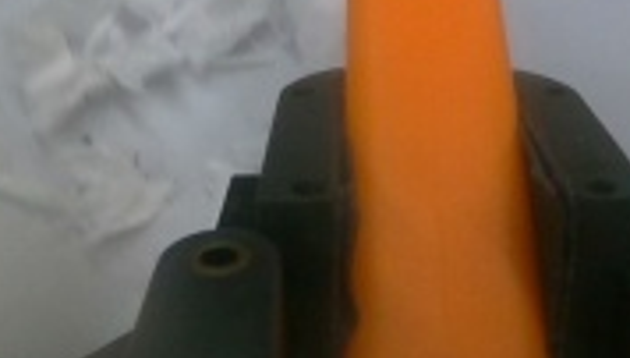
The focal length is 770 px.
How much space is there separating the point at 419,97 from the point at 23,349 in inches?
5.36

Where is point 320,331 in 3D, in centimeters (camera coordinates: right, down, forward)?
(0.1, 1.5, 7.9)

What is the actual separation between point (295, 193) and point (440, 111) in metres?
0.018

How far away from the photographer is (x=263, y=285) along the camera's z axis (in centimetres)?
6.8

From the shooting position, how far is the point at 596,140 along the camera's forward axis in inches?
3.26

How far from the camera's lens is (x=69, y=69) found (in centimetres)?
22.1

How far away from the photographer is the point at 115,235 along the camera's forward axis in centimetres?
19.6

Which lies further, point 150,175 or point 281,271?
point 150,175

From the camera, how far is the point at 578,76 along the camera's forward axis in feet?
0.705

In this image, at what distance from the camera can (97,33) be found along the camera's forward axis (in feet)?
0.746

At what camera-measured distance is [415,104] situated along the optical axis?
0.082 metres

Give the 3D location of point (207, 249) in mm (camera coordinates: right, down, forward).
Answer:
(-10, 6, 73)

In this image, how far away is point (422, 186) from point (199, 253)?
25 millimetres

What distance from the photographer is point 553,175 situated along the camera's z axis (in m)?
0.078

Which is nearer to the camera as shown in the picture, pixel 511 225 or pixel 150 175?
pixel 511 225

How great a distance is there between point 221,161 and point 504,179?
0.435 ft

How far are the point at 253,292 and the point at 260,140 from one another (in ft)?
0.478

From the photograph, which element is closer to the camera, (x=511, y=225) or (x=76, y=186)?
(x=511, y=225)

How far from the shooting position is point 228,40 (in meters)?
0.225

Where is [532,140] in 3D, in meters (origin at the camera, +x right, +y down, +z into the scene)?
(0.024, -0.004, 0.085)
